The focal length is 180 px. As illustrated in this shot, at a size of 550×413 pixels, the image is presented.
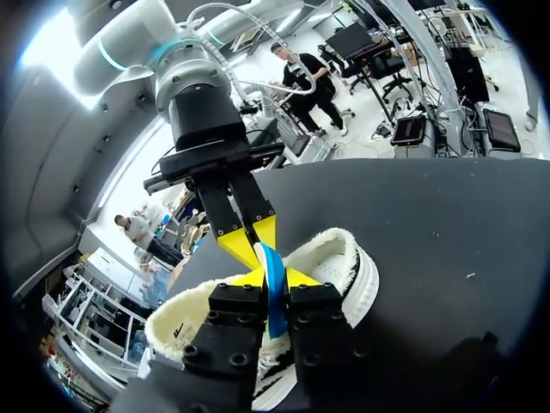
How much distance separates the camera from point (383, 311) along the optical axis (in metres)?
0.108

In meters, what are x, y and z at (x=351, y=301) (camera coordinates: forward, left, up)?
(0.111, -0.055, -0.073)

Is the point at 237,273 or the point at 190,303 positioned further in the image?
the point at 237,273

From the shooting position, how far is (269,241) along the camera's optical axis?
0.437 feet

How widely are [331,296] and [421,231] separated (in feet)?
0.390

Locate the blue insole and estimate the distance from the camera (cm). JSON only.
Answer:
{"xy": [276, 289], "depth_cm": 9.4}

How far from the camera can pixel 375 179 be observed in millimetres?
208

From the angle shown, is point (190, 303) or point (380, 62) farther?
point (380, 62)

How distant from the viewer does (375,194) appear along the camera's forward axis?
193 millimetres

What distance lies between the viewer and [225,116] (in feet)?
0.467

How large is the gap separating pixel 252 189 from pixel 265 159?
0.135 feet

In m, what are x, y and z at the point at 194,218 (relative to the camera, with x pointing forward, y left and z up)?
(1.241, 0.604, -0.122)

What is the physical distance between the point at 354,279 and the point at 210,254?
420 mm

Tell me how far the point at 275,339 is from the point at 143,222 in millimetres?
3604

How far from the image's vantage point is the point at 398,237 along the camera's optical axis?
5.54 inches

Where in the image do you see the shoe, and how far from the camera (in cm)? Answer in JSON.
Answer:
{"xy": [347, 258], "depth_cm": 11.8}

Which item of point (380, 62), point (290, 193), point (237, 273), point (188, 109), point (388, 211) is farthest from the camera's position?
point (380, 62)

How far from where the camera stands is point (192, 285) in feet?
1.348

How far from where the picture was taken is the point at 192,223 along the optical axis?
1.213 metres
